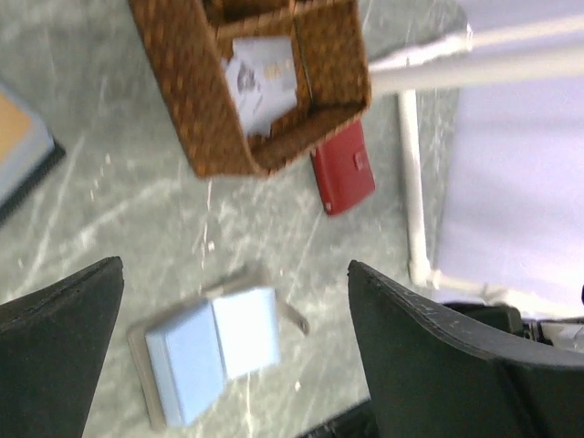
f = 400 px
Say right or left: where are the gripper jaws relative to the basket seen at 194,109 in the photo?
Right.

Which horizontal direction does the red wallet take toward the basket seen at 194,109 in this image, right or left?
Left.

If the red wallet stays put, does the basket seen at 194,109 need a nudge closer to the camera or farther from the camera to meet it?
Farther.

